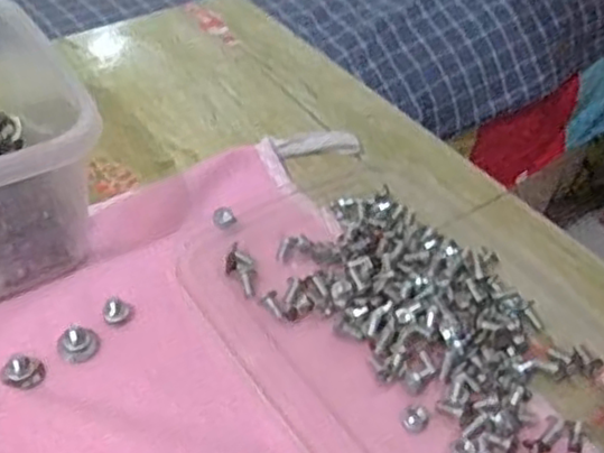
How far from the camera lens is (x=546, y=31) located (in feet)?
2.82

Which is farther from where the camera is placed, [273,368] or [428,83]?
[428,83]

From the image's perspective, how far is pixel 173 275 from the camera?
38.1 cm

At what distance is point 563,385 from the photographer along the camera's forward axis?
1.141 ft

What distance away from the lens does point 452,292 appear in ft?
1.22

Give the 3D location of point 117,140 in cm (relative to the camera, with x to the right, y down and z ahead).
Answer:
(-11.4, -5.3, 46.7)

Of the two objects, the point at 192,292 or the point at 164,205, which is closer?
the point at 192,292

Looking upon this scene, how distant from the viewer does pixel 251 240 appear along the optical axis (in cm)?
39.8

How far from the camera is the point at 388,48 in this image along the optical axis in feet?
2.55

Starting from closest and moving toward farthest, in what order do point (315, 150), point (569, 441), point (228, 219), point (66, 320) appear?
1. point (569, 441)
2. point (66, 320)
3. point (228, 219)
4. point (315, 150)

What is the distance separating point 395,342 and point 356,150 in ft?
0.50

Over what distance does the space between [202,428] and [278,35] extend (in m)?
0.35

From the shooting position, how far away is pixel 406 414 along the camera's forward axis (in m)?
0.33

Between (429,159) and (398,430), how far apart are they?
0.624ft

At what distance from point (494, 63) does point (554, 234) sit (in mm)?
461

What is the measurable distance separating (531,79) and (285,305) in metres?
0.60

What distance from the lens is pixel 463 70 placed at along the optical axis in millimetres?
816

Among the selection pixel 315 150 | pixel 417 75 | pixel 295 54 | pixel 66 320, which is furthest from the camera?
pixel 417 75

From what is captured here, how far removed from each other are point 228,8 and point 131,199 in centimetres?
24.1

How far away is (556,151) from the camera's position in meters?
1.11

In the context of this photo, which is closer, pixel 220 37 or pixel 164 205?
pixel 164 205

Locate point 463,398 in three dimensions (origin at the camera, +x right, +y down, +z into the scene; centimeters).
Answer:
(7.0, 7.5, 33.4)

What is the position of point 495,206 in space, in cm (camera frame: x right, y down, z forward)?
(11.0, -1.1, 43.6)
